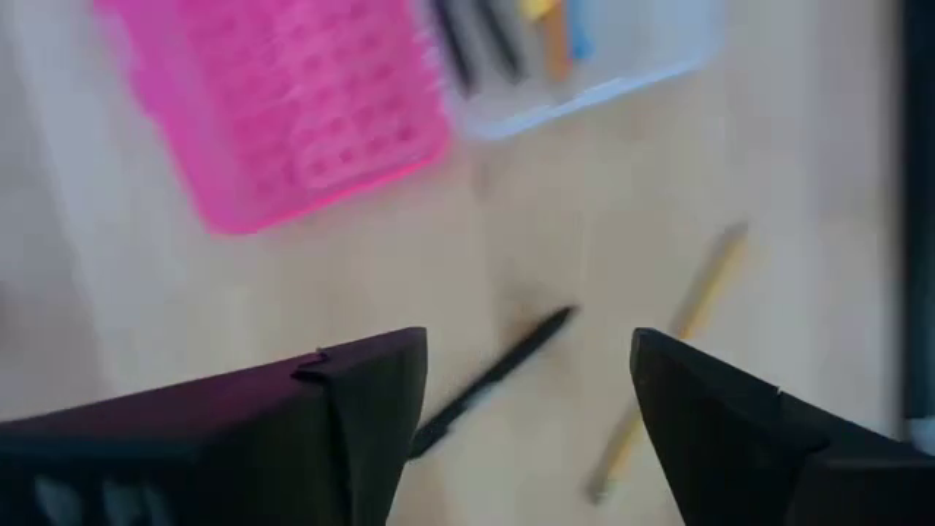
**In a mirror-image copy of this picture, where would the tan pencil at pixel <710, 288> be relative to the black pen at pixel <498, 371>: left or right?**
left

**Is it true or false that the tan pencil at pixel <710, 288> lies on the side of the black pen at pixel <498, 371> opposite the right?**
false

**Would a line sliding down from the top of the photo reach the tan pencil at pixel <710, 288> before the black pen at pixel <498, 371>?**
yes

